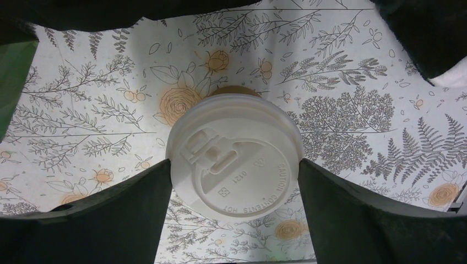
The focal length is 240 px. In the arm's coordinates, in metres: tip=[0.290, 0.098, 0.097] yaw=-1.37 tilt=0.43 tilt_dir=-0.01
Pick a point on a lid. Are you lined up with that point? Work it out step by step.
Lid: at (235, 147)
Where the gripper would land: (234, 163)
Error right in the picture ≈ 0.000 m
Error up in the picture ≈ 0.016 m
Picture right, in the arm's axes = (cos(yaw), sin(yaw)) = (cos(-1.37), sin(-1.37)) = (0.199, -0.980)
Picture up, in the arm's axes = (-sin(yaw), cos(yaw)) = (0.980, 0.199)
Move = error right * picture right + error up * picture up = 0.000 * (0.199, -0.980) + 0.016 * (0.980, 0.199) = (0.016, 0.003) m
New position = tip + move = (0.290, 0.098) + (0.016, 0.003) = (0.306, 0.101) m
Length of the move = sqrt(0.016^2 + 0.003^2) = 0.016 m
Lined up (within 0.02 m)? 0.016 < 0.02, so yes
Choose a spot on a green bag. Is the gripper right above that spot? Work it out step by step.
Green bag: at (18, 43)
Where the gripper would land: (234, 163)
Error right in the picture ≈ -0.155 m
Error up in the picture ≈ 0.067 m
Picture right, in the arm's axes = (cos(yaw), sin(yaw)) = (cos(-1.37), sin(-1.37)) = (0.199, -0.980)
Picture up, in the arm's axes = (-sin(yaw), cos(yaw)) = (0.980, 0.199)
Move = error right * picture right + error up * picture up = -0.155 * (0.199, -0.980) + 0.067 * (0.980, 0.199) = (0.035, 0.165) m
New position = tip + move = (0.290, 0.098) + (0.035, 0.165) = (0.325, 0.263) m
Length of the move = sqrt(0.035^2 + 0.165^2) = 0.169 m
Lined up (within 0.02 m)? 0.169 >= 0.02, so no
